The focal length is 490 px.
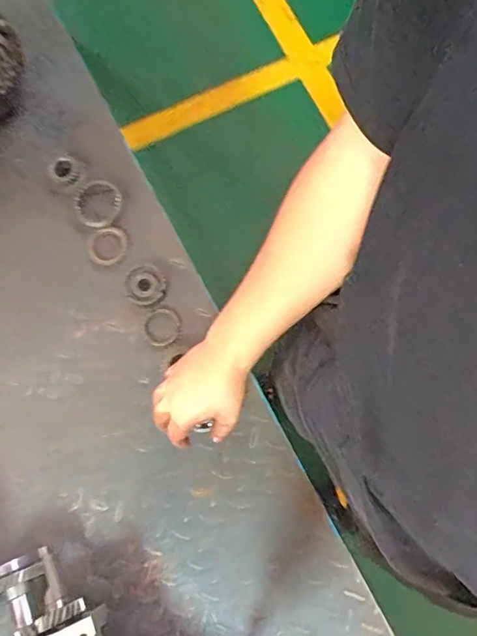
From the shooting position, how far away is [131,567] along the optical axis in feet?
1.954

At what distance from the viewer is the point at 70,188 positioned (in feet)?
2.236

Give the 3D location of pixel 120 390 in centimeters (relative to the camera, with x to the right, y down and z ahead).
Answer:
(-15.7, 9.6, 64.4)

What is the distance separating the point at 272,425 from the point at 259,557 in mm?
160

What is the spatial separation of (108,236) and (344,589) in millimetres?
545

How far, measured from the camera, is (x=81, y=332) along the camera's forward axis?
655 millimetres

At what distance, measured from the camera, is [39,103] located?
735 mm

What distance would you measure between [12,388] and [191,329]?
253 millimetres

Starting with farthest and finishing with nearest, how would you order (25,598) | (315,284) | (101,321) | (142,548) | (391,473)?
(101,321), (142,548), (25,598), (315,284), (391,473)

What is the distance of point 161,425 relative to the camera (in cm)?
55.0

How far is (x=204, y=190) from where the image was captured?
23.18 inches

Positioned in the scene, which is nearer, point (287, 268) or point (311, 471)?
point (287, 268)

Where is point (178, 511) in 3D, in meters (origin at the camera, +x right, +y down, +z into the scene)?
(-0.075, 0.243, 0.609)

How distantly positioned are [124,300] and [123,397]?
0.425 feet

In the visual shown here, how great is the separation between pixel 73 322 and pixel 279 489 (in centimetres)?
34.9

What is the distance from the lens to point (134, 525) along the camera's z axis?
60.6 centimetres

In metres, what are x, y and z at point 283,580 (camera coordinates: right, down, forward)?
(0.054, 0.319, 0.589)

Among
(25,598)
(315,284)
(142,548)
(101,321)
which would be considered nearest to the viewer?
(315,284)

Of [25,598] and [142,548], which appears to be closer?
[25,598]

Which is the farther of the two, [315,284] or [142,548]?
[142,548]

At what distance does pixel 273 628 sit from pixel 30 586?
286mm

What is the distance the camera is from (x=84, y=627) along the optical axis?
49.6cm

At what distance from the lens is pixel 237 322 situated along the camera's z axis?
0.474 meters
